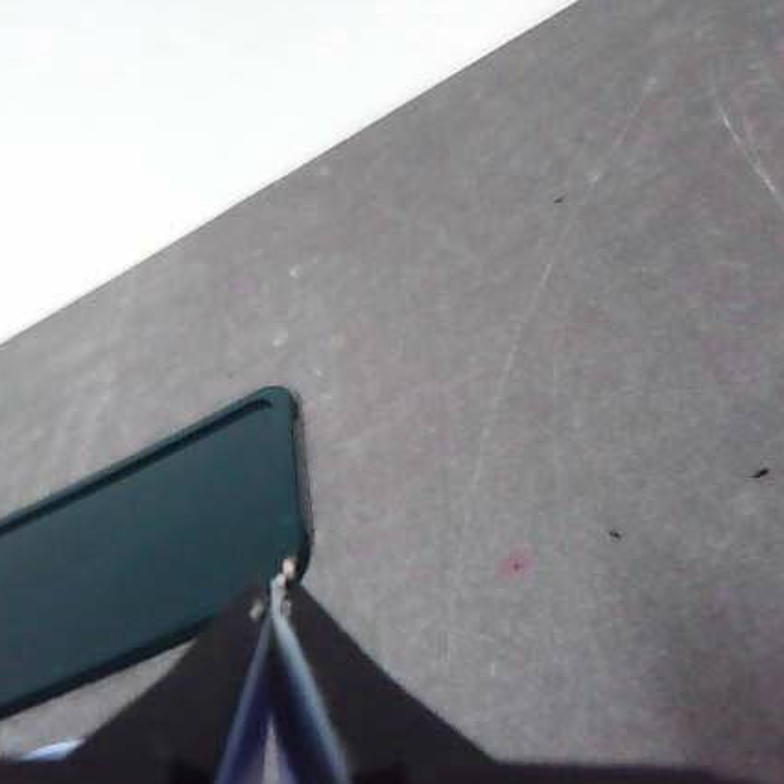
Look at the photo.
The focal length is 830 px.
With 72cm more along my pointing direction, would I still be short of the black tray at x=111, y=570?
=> Nope
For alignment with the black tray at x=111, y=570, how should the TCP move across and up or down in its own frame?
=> 89mm to the left, then 160mm down
